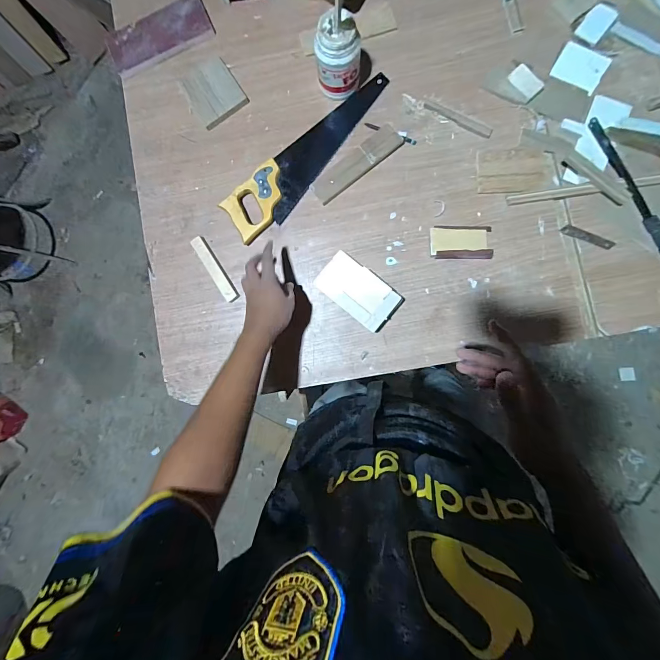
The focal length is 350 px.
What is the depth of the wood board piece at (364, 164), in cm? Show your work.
Edge pixels: (315, 196), (397, 132)
Actual size ≈ 19.8 cm
Size in pixels = √((397 − 315)² + (196 − 132)²) = 104 px
Distance from the camera = focal length × actual size / size in pixels = 350 × 19.8 / 104 = 66.6 cm
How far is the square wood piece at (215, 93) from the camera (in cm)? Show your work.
Edge pixels: (193, 67), (229, 117)
Actual size ≈ 12.2 cm
Size in pixels = √((229 − 193)² + (117 − 67)²) = 62 px
Distance from the camera = focal length × actual size / size in pixels = 350 × 12.2 / 62 = 68.9 cm
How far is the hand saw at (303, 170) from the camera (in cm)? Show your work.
Edge pixels: (234, 225), (389, 80)
Actual size ≈ 40.4 cm
Size in pixels = √((389 − 234)² + (225 − 80)²) = 212 px
Distance from the camera = focal length × actual size / size in pixels = 350 × 40.4 / 212 = 66.7 cm
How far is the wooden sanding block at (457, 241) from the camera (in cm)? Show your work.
Edge pixels: (429, 250), (492, 250)
Actual size ≈ 11.5 cm
Size in pixels = 492 − 429 = 63 px
Distance from the camera = focal length × actual size / size in pixels = 350 × 11.5 / 63 = 63.9 cm
